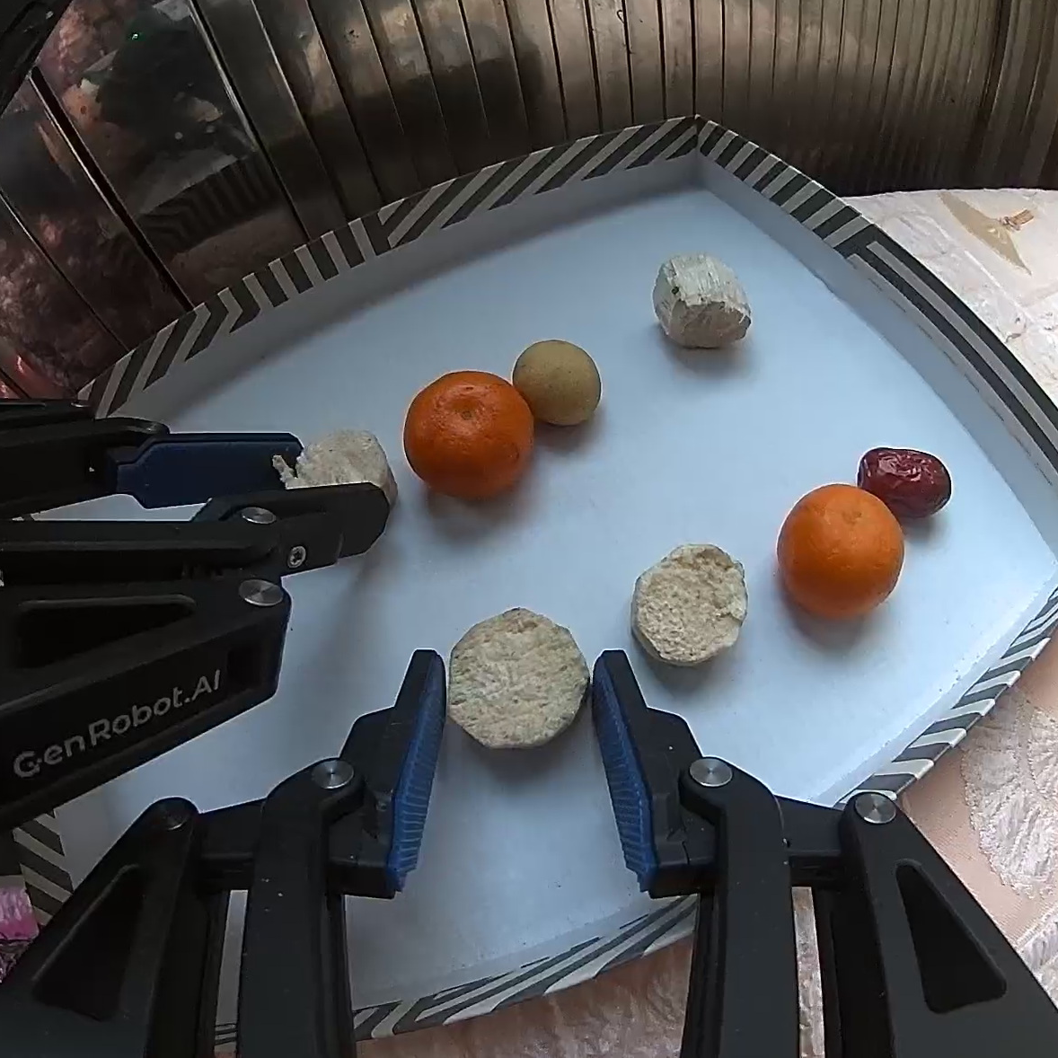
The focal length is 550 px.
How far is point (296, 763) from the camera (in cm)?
12.9
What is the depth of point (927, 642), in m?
0.11
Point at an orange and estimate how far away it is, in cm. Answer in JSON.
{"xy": [841, 544], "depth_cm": 10.5}
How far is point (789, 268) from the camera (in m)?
0.18
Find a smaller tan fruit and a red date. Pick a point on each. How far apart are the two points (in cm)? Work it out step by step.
Smaller tan fruit: at (557, 374), depth ≈ 14.4 cm
Red date: at (911, 480), depth ≈ 11.8 cm
Offset across the image ≈ 9.7 cm
Depth offset = 14.4 - 11.8 = 2.6 cm
Total distance = √(offset across the image² + depth offset²) = √(9.7² + 2.6²) = 10.0 cm
